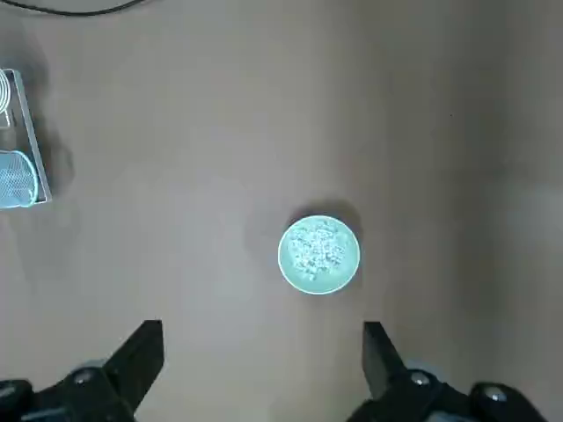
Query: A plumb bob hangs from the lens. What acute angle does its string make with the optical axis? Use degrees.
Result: around 8 degrees
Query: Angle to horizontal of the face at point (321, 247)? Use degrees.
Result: around 2 degrees
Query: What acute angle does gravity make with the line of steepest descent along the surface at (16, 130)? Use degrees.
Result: around 89 degrees
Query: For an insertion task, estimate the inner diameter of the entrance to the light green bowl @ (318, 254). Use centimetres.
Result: around 13 cm
